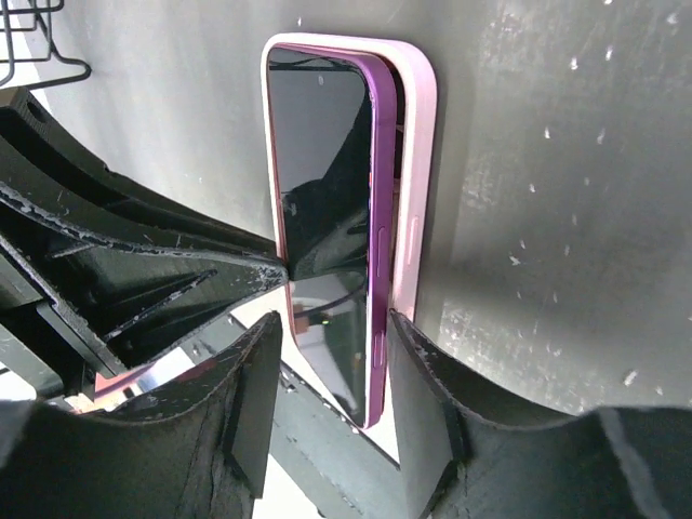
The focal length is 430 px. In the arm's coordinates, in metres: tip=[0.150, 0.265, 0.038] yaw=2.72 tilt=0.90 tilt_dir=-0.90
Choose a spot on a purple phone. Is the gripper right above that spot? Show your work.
Purple phone: at (330, 103)
Going straight down, the gripper lands at: (357, 308)
Error right in the image ≈ -0.014 m
Error up in the image ≈ 0.070 m
Image right, in the arm's axes = (cos(yaw), sin(yaw)) = (cos(2.72), sin(2.72)) = (-0.912, 0.409)
Image up, in the arm's axes = (-sin(yaw), cos(yaw)) = (-0.409, -0.912)
Move = error right × image right + error up × image up = -0.014 × (-0.912, 0.409) + 0.070 × (-0.409, -0.912) = (-0.016, -0.070) m
Target = tip + move = (0.150, 0.265) + (-0.016, -0.070) = (0.134, 0.195) m
Length of the move = √((-0.016)² + (-0.070)²) = 0.072 m
Lined up (within 0.02 m)? 0.072 ≥ 0.02, so no
